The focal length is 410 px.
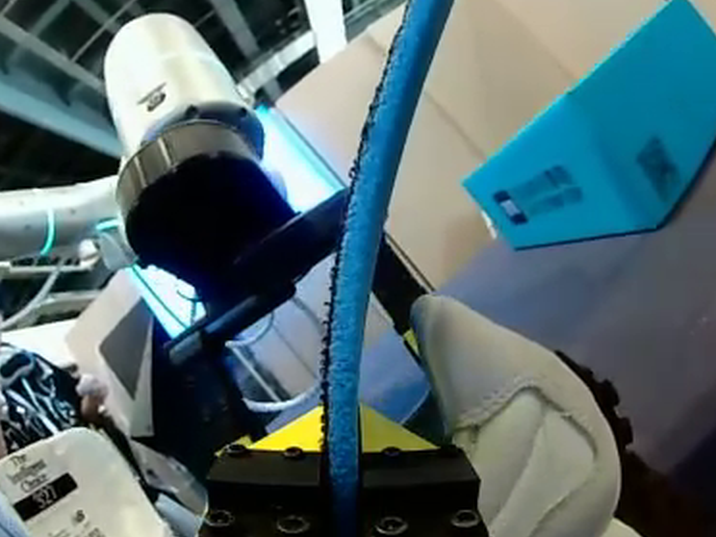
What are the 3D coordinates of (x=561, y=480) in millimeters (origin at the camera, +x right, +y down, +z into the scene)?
(56, 58, 91)

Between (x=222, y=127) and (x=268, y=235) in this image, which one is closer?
(x=222, y=127)

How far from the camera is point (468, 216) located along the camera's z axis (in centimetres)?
199.2

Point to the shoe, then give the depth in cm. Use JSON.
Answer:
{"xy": [520, 441], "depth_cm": 9.5}

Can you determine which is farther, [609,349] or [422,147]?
[422,147]

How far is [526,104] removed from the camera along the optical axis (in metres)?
1.926

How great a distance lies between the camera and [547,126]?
33.1 centimetres

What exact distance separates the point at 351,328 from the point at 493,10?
2500mm

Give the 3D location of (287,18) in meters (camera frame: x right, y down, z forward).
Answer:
(-0.960, -3.498, 4.834)

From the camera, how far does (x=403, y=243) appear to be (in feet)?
6.640

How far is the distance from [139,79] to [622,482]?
35.7 cm

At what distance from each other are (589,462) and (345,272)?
89 mm

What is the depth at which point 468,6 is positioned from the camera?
1919mm

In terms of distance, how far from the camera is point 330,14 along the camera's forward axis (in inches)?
171.41

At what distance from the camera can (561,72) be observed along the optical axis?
190.3 cm

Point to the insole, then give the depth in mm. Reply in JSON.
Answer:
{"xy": [374, 208], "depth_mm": 81}

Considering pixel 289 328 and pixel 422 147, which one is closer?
pixel 422 147

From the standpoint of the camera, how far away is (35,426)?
90.8cm

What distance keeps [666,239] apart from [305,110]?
78.77 inches
